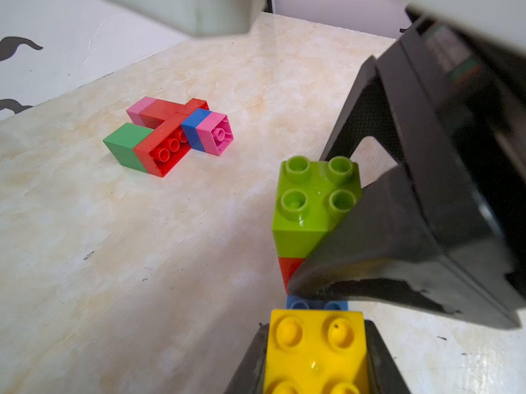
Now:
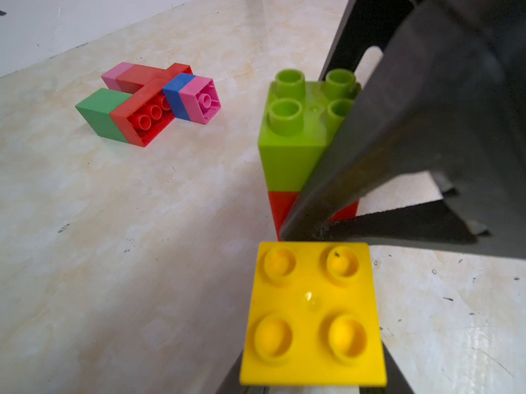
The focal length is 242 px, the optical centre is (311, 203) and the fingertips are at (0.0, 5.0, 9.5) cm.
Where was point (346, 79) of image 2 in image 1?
[346, 168]
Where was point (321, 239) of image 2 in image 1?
[323, 298]
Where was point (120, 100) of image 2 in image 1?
[143, 135]
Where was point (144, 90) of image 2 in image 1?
[165, 126]
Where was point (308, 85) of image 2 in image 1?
[313, 168]
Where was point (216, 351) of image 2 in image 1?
[223, 380]
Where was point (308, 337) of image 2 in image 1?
out of view
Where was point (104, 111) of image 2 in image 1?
[129, 146]
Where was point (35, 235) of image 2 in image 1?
[63, 261]
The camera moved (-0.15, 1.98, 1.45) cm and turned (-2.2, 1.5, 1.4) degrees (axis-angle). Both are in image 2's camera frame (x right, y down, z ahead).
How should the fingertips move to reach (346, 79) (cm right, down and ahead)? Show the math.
Match in image 1: (346, 168)
Lens distortion: small
Without the rotation = (346, 168) rotated by (2.2, -1.5, -1.4) degrees = (339, 158)
Parallax in y = 158 - 79 = 79 px
Pixels from centre = 158 - 203 = -45 px
Depth = (focal length · move down - pixels from centre · move ahead) / parallax = (242 · 1.98 - (-45) · 1.45) / 79 = (479.16 - (-65.25)) / 79 = 544.41 / 79 = 6.9 cm
Right of the camera ≈ 1.0 cm
Down from the camera ≈ -3.3 cm
Offset = (right, down, depth) - fingertips = (1.0, -3.3, 6.9) - (0.0, 5.0, 9.5) = (1.0, -8.3, -2.6) cm
Between the fingers? no
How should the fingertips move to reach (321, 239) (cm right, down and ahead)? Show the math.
Match in image 1: (323, 298)
Lens distortion: small, but non-square pixels can throw off triangulation
Depth by eye ≈ 8.6 cm
Right of the camera = (x - centre x) · depth / focal length = (321 - 311) · 8.6 / 242 = 0.4 cm
Down from the camera = (y - centre y) · depth / focal length = (239 - 203) · 8.6 / 242 = 1.3 cm
Offset = (right, down, depth) - fingertips = (0.4, 1.3, 8.6) - (0.0, 5.0, 9.5) = (0.4, -3.7, -0.9) cm
Between the fingers? no
